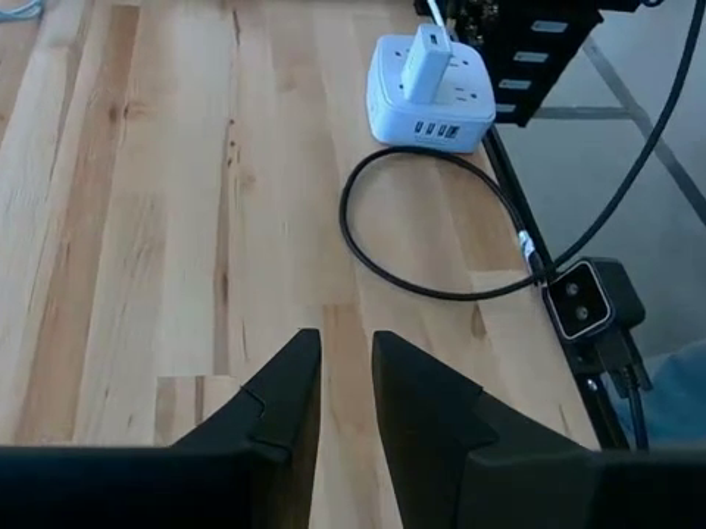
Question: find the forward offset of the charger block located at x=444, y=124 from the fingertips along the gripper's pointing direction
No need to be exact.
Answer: roughly 31 cm

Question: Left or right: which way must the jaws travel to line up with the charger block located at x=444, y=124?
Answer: right

